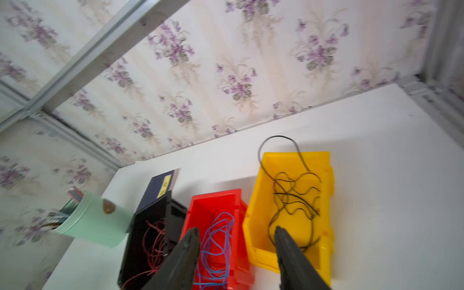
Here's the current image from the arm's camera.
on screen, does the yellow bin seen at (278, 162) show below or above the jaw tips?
In the 2D image, the yellow bin seen at (278, 162) is above the jaw tips.

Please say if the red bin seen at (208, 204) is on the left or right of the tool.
From what I can see, left.

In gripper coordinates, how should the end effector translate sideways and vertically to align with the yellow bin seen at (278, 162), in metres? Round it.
The gripper should go 0.08 metres right and 0.09 metres down.

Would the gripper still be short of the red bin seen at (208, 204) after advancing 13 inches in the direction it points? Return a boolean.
False

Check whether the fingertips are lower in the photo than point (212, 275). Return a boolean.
False.

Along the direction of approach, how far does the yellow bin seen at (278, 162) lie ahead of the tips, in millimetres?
209 millimetres more.

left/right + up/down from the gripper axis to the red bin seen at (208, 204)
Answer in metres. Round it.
To center the red bin seen at (208, 204) on the tool axis, the gripper moves 0.06 metres left and 0.18 metres down.

